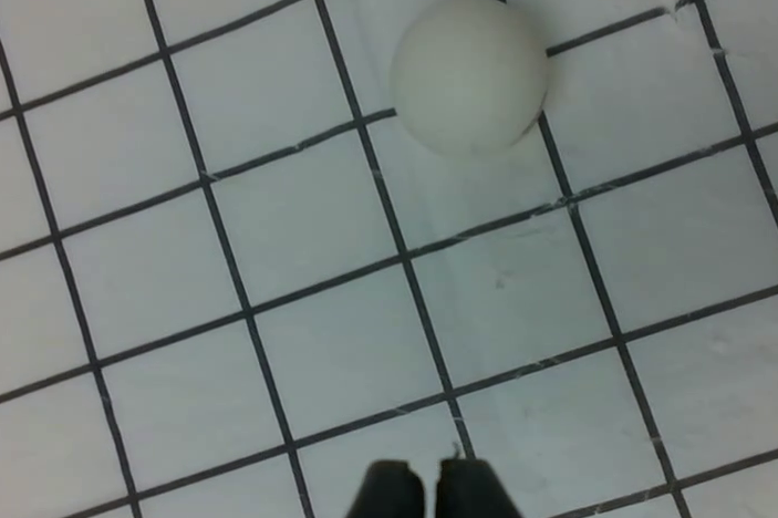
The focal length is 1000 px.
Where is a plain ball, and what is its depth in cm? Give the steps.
Position in the image: (472, 59)
Opposite edges: (391, 75), (547, 75)
Size in pixels = 547 - 391 = 156 px
Actual size ≈ 4.1 cm
Depth = focal length * actual size / size in pixels = 1000 * 4.1 / 156 = 26.3 cm
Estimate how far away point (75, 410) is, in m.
0.286
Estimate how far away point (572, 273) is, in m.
0.264
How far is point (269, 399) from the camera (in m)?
0.276
